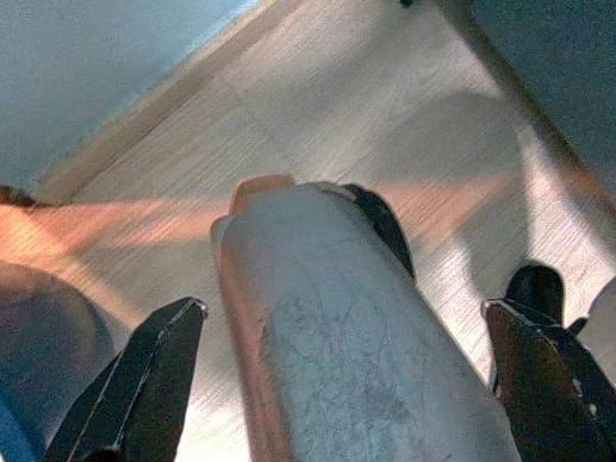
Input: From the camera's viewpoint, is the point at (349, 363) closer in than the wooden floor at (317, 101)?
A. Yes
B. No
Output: A. Yes
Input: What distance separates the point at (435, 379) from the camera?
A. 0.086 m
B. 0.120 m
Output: B. 0.120 m
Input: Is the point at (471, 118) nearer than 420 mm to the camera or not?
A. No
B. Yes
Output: A. No
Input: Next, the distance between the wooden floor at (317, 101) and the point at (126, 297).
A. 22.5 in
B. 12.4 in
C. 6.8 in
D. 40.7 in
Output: B. 12.4 in
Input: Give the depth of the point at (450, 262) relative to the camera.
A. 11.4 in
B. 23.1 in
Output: B. 23.1 in
